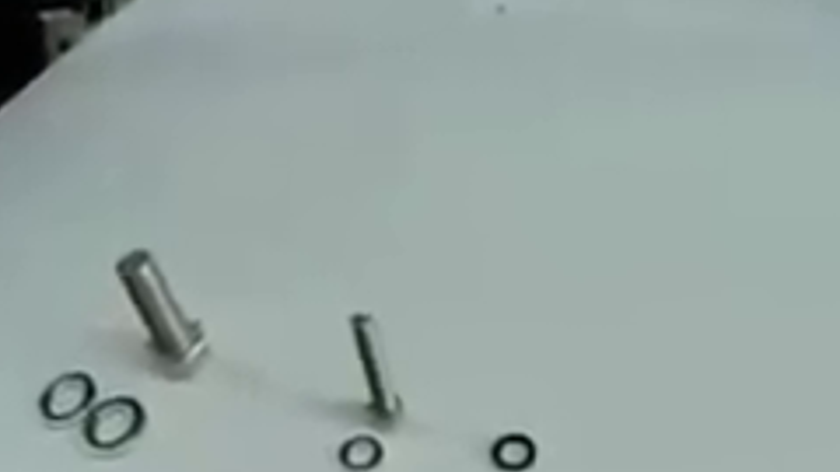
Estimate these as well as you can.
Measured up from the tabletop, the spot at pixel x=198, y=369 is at 0 mm.
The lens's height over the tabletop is 256 mm.
